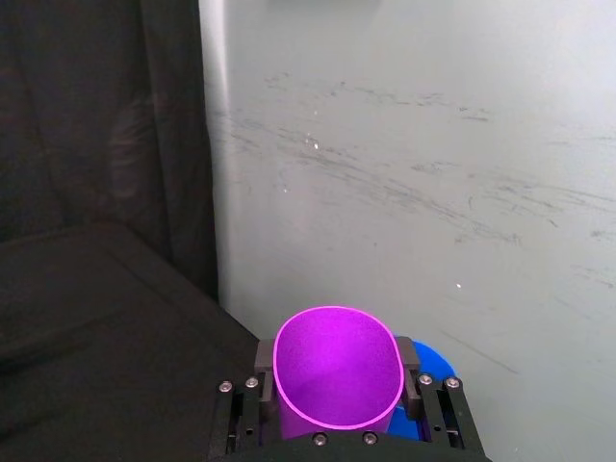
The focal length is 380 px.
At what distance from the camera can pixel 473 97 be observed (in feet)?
1.553

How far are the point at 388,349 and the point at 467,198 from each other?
412 mm

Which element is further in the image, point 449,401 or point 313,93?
point 313,93

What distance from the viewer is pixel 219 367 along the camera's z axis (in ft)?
1.460

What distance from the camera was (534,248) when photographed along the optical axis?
1.522ft

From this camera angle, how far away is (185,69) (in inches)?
30.47

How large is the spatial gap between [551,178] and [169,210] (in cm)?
71.7

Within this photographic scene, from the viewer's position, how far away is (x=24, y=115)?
64.4cm

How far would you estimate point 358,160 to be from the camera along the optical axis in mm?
638

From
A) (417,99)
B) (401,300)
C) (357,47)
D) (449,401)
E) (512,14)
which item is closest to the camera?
(449,401)

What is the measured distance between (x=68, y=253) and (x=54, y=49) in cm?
34.4

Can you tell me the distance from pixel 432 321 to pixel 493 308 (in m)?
0.109

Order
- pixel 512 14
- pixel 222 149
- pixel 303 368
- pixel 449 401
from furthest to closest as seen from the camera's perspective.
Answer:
1. pixel 222 149
2. pixel 512 14
3. pixel 303 368
4. pixel 449 401

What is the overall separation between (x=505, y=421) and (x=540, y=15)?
0.538 metres

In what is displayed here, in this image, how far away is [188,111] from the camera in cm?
80.0

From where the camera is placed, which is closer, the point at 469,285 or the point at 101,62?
the point at 469,285

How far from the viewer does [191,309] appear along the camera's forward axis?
1.769ft

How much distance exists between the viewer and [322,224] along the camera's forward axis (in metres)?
0.748

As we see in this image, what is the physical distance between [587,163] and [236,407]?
44.2 centimetres

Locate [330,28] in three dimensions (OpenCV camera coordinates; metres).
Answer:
(0.038, -0.329, 0.610)

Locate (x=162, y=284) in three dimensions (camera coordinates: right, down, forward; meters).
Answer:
(-0.226, 0.082, 0.589)

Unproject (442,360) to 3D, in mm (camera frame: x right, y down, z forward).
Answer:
(87, 83, 243)

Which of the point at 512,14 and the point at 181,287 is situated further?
the point at 181,287
